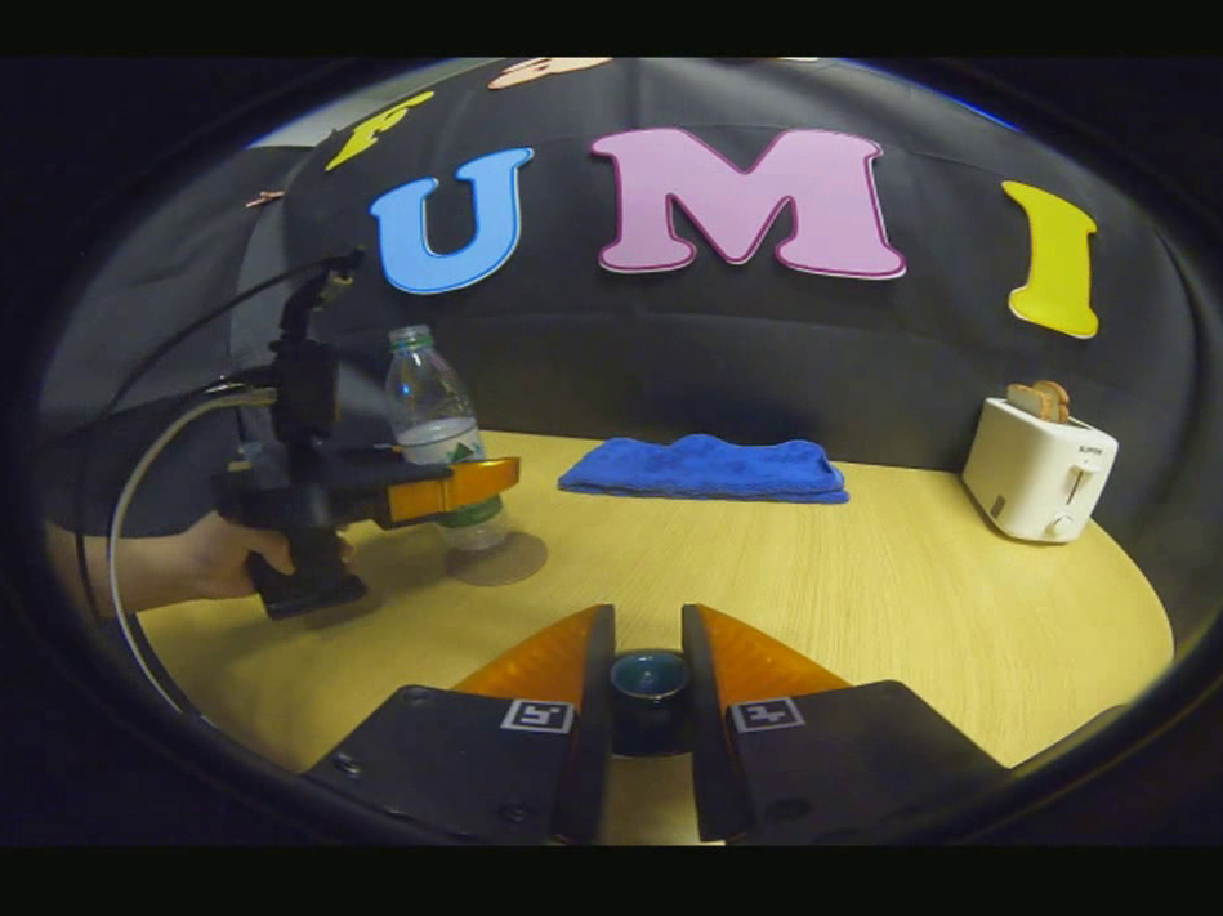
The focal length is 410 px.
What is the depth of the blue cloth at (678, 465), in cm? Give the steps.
Physical span ≈ 34.6 cm
Endpoints: (576, 462), (841, 472)
Apparent span = √((841 − 576)² + (472 − 462)²) = 265 px
Depth = focal length × physical span ÷ apparent span = 410 × 34.6 ÷ 265 = 53.5 cm
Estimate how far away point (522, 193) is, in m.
0.45
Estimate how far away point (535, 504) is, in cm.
47.0
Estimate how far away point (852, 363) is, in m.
0.47
